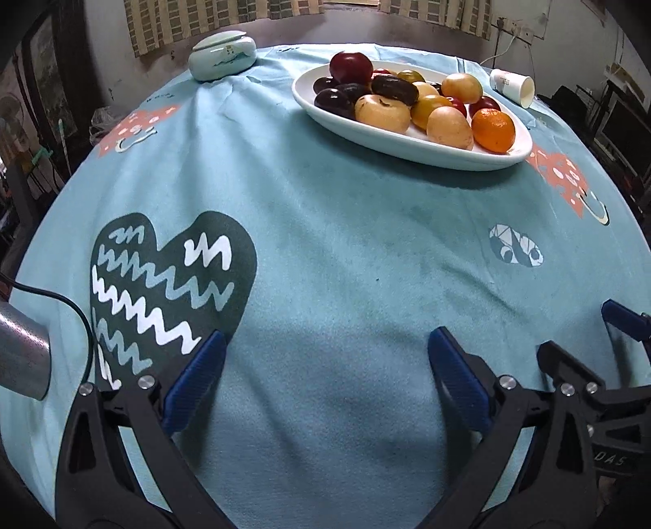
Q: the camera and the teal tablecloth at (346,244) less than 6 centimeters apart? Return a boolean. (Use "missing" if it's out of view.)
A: False
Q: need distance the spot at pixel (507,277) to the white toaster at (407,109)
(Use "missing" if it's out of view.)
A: missing
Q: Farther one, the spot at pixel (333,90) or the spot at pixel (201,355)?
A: The spot at pixel (333,90)
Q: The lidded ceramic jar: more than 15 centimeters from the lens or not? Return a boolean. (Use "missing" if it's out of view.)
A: True
